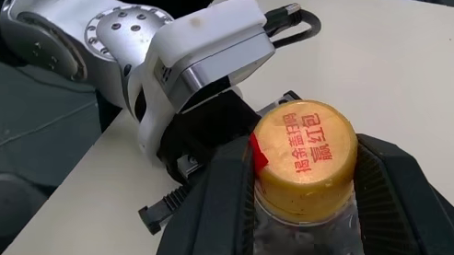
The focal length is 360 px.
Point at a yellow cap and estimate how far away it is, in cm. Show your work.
Pixel: (308, 141)
Edge pixels: (304, 100), (308, 221)
Span in pixels = √((308 − 304)² + (221 − 100)²) = 121 px
Real span ≈ 3.3 cm
Distance from the camera = focal length × real span ÷ span in pixels = 360 × 3.3 ÷ 121 = 9.8 cm
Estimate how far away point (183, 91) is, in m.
0.14
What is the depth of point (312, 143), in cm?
9.4
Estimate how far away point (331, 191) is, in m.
0.09
